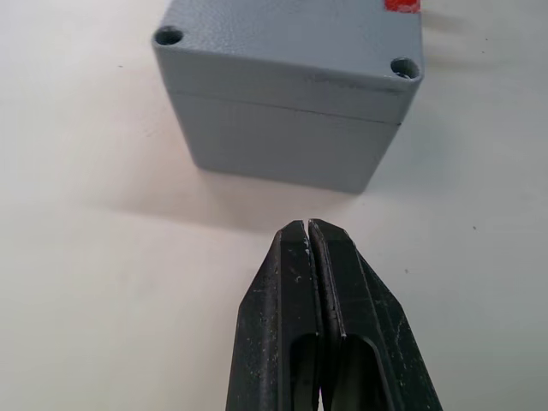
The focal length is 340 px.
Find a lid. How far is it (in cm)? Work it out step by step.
Location: (291, 38)
Opposite edges: (160, 29), (422, 66)
Span in pixels = sqrt((422 - 160)**2 + (66 - 29)**2) = 265 px
Real span ~ 7.2 cm
Distance = focal length * real span / span in pixels = 340 * 7.2 / 265 = 9.2 cm
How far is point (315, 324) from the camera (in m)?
0.06
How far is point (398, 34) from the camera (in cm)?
9.4
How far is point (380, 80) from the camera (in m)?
0.09
